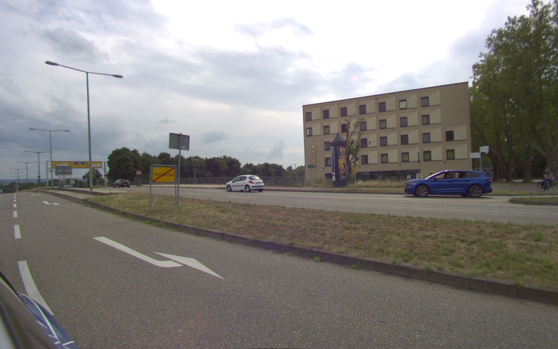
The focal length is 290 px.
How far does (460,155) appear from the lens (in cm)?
4316

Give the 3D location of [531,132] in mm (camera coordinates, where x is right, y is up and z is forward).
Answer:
(38974, 6055, 43911)

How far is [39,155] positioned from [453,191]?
95.1 m

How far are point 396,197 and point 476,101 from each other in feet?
145

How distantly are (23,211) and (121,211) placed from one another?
667 cm

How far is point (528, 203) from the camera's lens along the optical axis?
39.8ft

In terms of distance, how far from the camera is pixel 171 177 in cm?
1147

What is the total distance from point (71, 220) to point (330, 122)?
148ft

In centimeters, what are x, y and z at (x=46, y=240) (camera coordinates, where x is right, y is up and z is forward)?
(-560, -160, 710)

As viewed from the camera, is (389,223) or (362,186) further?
(362,186)

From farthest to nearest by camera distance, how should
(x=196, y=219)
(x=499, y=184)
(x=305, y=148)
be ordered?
1. (x=305, y=148)
2. (x=499, y=184)
3. (x=196, y=219)

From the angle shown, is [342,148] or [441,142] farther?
[441,142]

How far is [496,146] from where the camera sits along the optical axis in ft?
175

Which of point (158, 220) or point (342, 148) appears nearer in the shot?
point (158, 220)

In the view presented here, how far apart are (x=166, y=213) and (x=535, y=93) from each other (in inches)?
1698

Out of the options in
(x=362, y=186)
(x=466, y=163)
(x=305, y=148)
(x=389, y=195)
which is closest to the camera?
(x=389, y=195)

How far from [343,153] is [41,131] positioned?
172 ft

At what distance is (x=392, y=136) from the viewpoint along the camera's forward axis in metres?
46.9

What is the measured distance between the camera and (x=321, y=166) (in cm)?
5152

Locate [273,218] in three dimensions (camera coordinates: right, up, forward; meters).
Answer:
(-0.02, -1.23, 8.24)

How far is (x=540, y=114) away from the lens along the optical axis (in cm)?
3763

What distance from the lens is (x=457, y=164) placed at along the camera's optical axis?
142 feet

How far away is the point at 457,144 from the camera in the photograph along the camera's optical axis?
142 feet
